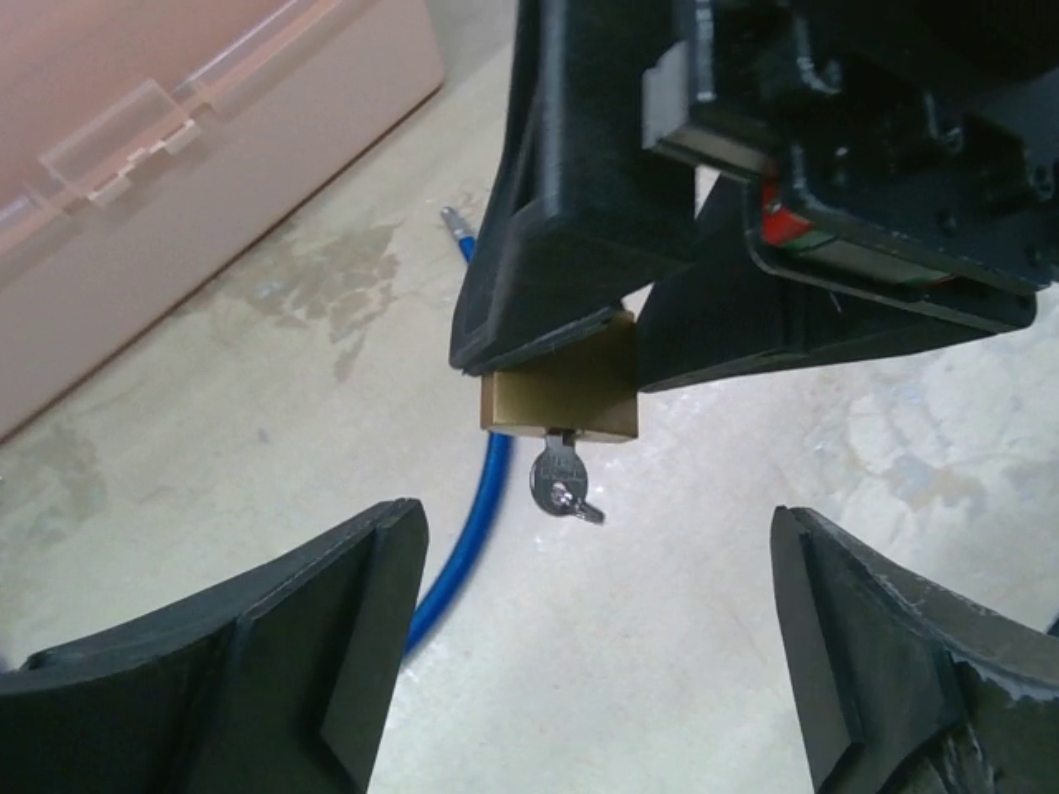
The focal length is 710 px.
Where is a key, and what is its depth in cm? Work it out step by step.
Pixel: (556, 472)
Edge pixels: (531, 495), (585, 474)
Span in the image = √((585 − 531)² + (495 − 474)²) = 58 px
Physical span ≈ 1.2 cm
Distance = focal length × physical span / span in the image = 710 × 1.2 / 58 = 14.7 cm
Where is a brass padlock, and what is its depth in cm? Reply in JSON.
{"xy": [566, 392], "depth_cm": 15.2}
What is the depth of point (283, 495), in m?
0.395
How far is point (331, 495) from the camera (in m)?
0.391
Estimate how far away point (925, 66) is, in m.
0.075
